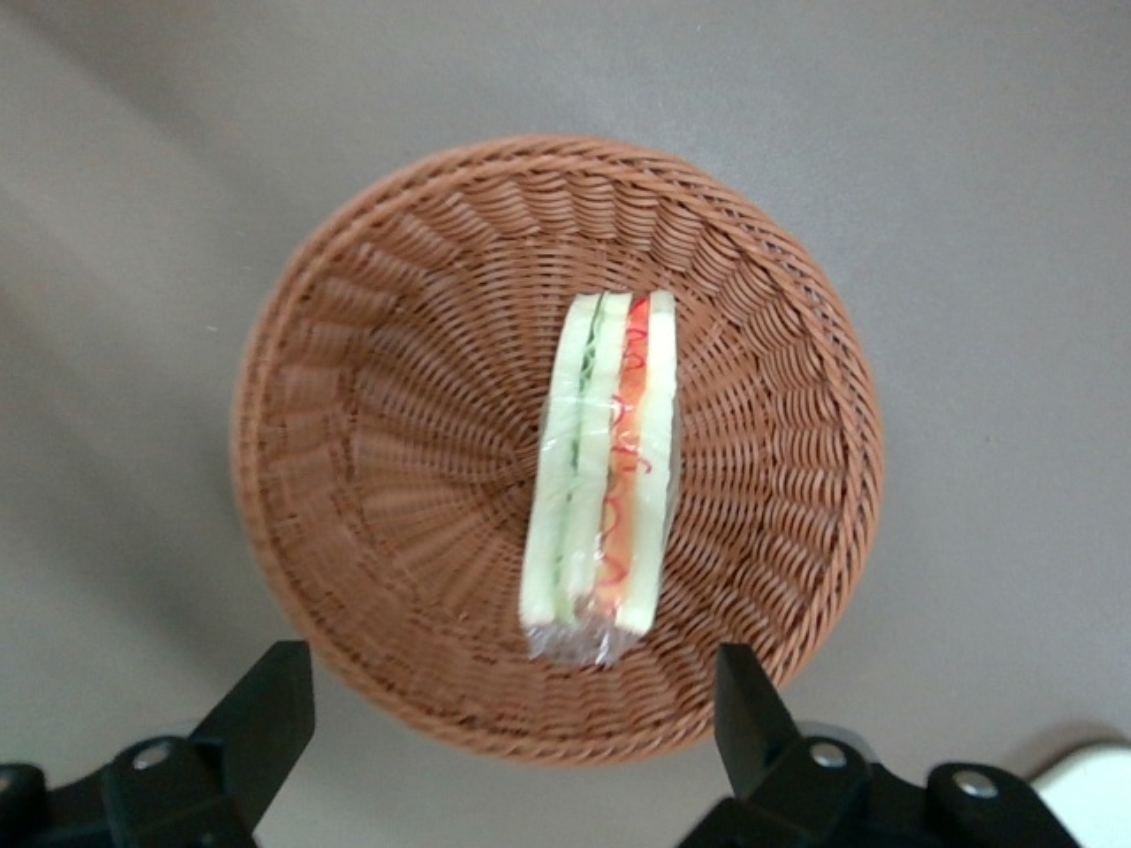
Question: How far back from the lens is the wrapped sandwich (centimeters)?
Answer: 25.4

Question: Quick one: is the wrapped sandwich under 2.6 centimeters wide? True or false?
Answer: false

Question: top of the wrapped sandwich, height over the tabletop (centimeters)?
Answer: 13.4

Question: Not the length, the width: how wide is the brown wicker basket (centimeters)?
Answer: 29.0

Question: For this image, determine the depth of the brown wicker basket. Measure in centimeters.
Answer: 34.6

